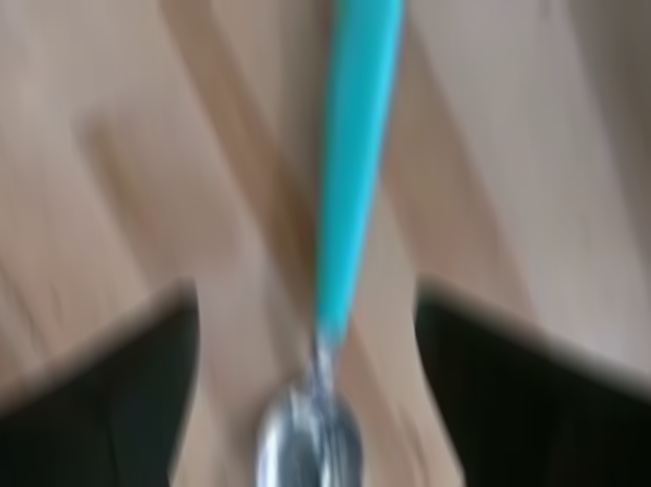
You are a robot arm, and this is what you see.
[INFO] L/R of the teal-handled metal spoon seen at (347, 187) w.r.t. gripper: Right.
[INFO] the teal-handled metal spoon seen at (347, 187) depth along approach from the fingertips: 0.044 meters.
